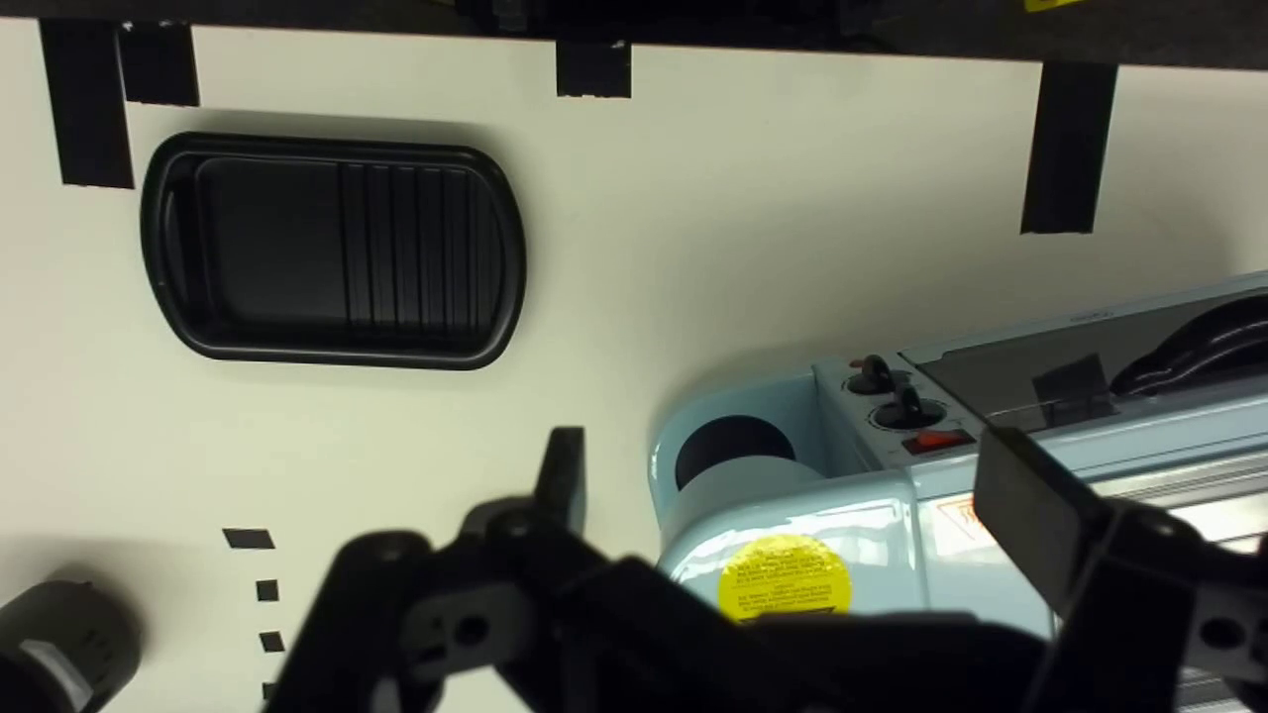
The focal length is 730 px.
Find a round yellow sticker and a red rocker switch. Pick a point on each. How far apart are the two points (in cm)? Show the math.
Round yellow sticker: at (786, 574), depth ≈ 35.5 cm
Red rocker switch: at (937, 441), depth ≈ 35.8 cm
Gap in the image plane ≈ 9.9 cm
Depth gap = 35.8 - 35.5 = 0.3 cm
Distance = sqrt(gap in the image plane^2 + depth gap^2) = sqrt(9.9^2 + 0.3^2) = 9.9 cm
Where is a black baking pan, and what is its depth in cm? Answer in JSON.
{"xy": [332, 252], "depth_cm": 52.0}
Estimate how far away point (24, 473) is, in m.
0.586
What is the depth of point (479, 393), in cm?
55.5
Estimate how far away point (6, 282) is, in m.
0.540
